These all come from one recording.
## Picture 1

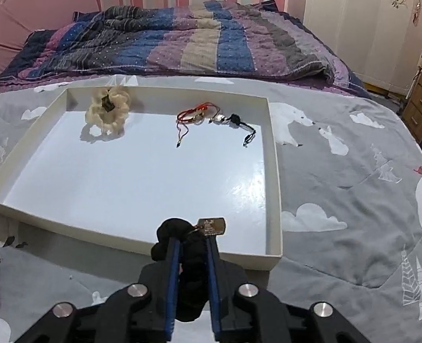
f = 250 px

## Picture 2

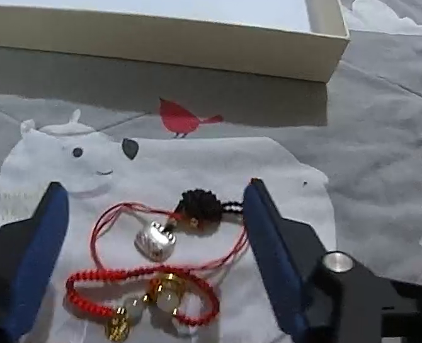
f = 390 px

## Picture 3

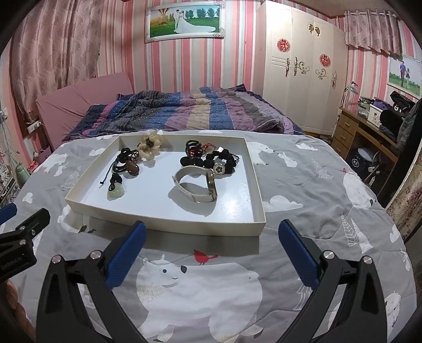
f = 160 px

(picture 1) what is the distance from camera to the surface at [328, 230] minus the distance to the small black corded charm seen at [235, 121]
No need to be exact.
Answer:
roughly -10 cm
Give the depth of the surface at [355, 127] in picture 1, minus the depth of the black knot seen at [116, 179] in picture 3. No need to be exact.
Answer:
9 cm
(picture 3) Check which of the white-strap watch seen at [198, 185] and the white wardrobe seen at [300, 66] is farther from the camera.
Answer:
the white wardrobe
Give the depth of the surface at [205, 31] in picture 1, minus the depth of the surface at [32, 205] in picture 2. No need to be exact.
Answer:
120 cm
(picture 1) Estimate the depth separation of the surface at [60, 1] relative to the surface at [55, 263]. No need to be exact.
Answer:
roughly 138 cm
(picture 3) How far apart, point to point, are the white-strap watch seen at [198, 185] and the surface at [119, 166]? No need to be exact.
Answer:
roughly 18 cm
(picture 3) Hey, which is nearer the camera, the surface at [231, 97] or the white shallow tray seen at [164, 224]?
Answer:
the white shallow tray seen at [164, 224]
